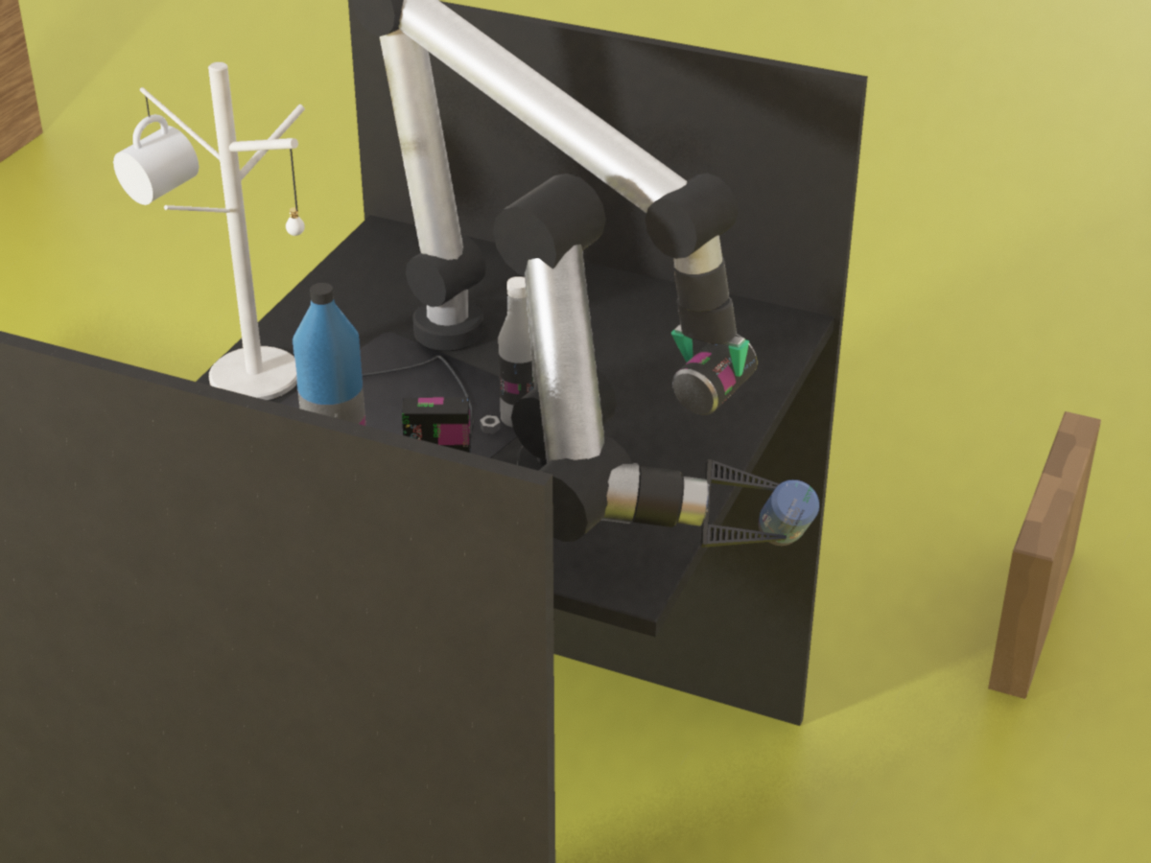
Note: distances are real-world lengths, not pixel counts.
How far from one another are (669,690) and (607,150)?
1.420 m

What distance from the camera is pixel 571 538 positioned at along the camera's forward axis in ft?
7.773

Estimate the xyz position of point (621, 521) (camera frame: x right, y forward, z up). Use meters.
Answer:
(0.058, 2.391, -0.115)

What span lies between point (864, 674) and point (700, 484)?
1.362 m

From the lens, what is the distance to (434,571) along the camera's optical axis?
1965 mm

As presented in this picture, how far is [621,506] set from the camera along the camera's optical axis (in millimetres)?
2366

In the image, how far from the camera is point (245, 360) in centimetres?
281.8

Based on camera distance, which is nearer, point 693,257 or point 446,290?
point 693,257

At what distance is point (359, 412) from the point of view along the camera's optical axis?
255.0cm

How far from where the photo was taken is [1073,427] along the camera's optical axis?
12.117ft

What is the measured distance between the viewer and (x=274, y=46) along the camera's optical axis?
5.973 m

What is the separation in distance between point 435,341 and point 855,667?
4.029 ft

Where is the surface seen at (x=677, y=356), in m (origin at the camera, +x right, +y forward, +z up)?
(0.158, 2.890, 0.117)

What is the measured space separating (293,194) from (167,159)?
98.11 inches

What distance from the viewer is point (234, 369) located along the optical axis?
2834 millimetres

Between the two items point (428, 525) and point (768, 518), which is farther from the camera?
point (768, 518)

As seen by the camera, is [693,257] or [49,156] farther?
[49,156]

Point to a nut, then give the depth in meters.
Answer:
(489,424), 2.739 meters
